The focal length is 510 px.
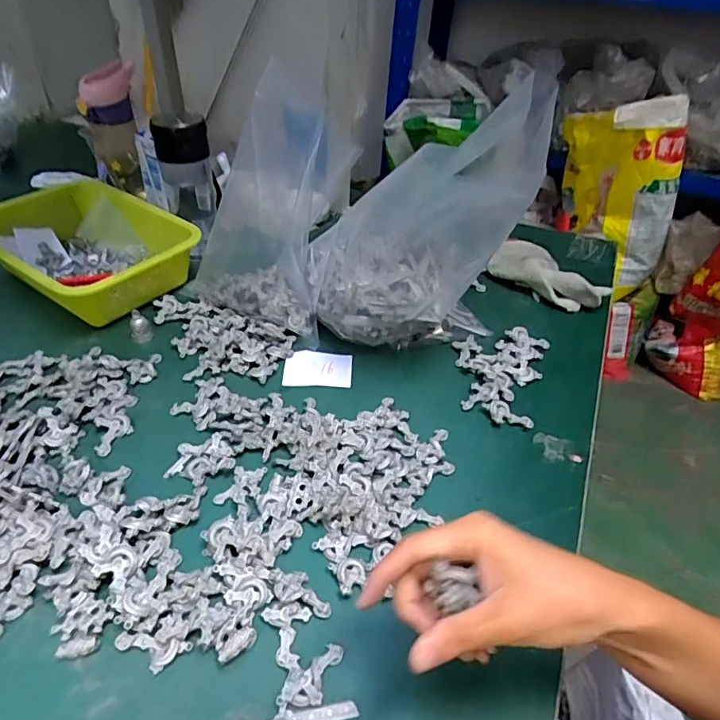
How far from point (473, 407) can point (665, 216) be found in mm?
1305

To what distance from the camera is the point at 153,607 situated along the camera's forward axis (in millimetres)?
346

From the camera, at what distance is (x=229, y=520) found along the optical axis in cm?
39.5

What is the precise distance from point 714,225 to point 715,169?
0.167 metres

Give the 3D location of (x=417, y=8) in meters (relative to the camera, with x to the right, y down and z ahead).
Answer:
(0.216, -1.331, 1.999)

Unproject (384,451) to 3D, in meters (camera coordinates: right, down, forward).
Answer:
(0.022, 0.085, 0.474)

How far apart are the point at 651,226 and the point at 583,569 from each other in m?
1.526

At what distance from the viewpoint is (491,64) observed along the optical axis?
2.138 meters

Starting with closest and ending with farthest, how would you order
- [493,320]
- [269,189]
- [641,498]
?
[493,320] → [269,189] → [641,498]

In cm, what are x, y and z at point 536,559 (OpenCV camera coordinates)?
(9.0, 10.3, 26.3)

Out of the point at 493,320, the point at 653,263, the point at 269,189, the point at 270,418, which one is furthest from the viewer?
the point at 653,263

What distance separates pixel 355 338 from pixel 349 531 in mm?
244

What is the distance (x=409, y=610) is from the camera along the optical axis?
0.905 feet

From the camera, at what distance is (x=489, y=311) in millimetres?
657

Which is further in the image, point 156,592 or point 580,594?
point 156,592

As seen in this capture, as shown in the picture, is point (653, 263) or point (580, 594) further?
point (653, 263)

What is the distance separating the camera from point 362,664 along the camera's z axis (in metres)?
0.343

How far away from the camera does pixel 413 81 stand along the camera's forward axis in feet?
6.701

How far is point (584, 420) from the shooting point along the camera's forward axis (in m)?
0.520

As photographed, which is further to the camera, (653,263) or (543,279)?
(653,263)

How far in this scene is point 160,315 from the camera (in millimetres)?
636

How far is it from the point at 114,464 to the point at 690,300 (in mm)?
1618

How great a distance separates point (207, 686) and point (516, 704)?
0.656ft
